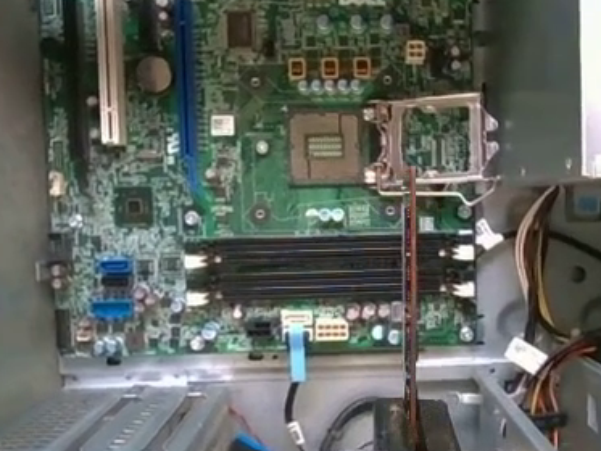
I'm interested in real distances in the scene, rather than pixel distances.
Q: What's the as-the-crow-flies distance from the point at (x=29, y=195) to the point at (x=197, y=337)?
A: That's roughly 12.0 cm.
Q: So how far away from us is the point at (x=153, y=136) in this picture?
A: Somewhere near 37.6 cm.
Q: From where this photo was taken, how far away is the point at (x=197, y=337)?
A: 37.7 cm from the camera.
